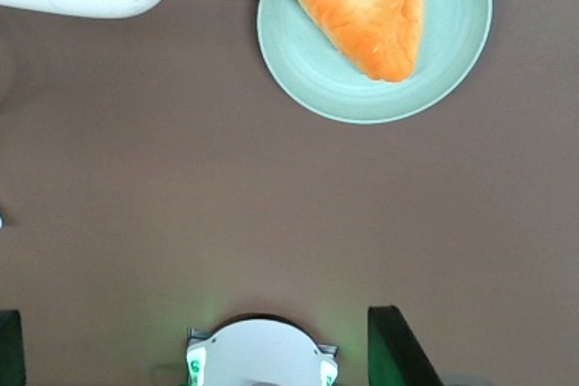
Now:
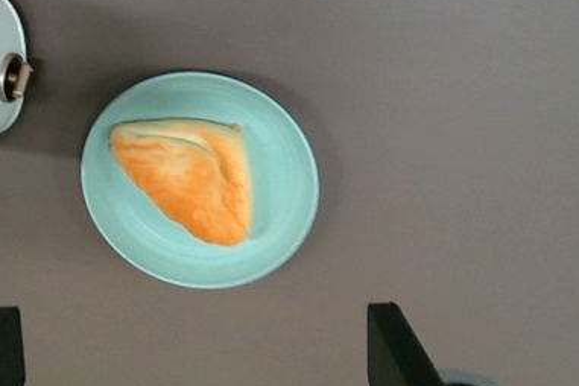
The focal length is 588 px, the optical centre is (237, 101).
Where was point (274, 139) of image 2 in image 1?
out of view
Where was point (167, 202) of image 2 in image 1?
[350, 36]
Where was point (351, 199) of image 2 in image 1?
[509, 40]
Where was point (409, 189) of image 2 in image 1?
[566, 29]
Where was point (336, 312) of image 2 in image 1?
[475, 149]
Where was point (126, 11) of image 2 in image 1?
out of view
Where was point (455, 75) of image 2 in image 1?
out of view
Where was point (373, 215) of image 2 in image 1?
[527, 55]
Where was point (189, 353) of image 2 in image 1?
[328, 190]
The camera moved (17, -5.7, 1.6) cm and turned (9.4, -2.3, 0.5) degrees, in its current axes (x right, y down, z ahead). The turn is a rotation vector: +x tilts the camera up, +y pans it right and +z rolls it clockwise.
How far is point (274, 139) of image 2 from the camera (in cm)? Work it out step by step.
Match in image 1: out of view, so can't triangulate
Depth by eye ≈ 49.1 cm
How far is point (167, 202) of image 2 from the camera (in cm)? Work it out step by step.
Match in image 1: (350, 36)
Lens distortion: small
Corrected for the turn = (350, 36) rotated by (-9.4, 2.3, -0.5) degrees = (374, 132)
Parallax in x = 374 - 167 = 207 px
Pixels from centre = 374 - 237 = 137 px
Depth = (focal length × move right - pixels from centre × move ahead) / parallax = (588 × 17 - 137 × 1.6) / 207 = (9996 - 219.2) / 207 = 9776.8 / 207 = 47.2 cm
